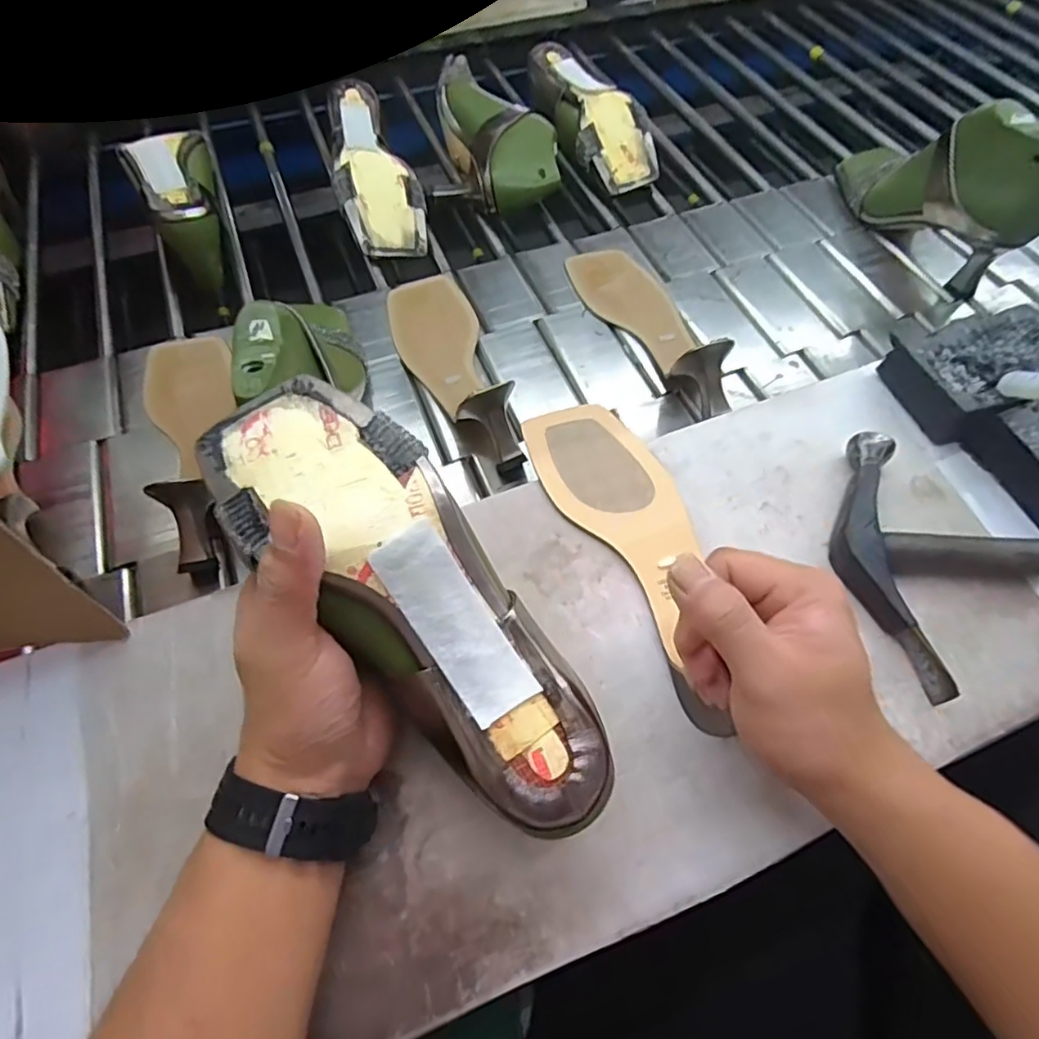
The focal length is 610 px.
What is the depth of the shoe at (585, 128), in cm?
70.7
